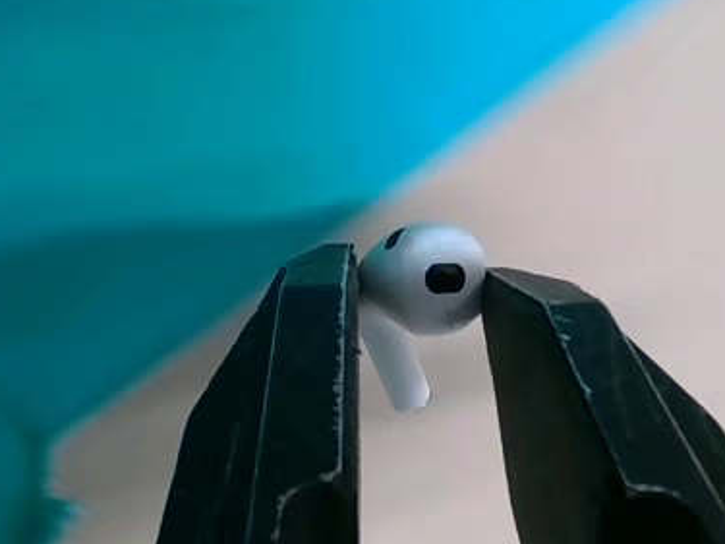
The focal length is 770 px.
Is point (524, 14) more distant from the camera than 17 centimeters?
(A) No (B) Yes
A
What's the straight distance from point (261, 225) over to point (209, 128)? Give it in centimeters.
1.6 centimeters
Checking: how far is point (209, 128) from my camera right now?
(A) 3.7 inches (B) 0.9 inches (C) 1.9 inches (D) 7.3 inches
A
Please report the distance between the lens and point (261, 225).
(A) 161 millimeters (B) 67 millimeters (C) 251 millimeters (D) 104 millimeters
D
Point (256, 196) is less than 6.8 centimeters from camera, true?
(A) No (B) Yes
A
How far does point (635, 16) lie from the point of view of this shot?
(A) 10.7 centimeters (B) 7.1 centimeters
A
